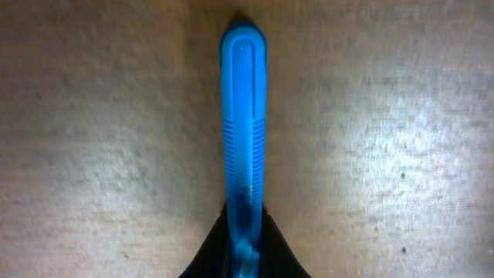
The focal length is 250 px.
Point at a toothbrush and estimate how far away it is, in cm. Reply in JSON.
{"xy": [244, 64], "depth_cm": 5.7}
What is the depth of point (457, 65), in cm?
6.5
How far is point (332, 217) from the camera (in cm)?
9.8
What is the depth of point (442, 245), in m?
0.112
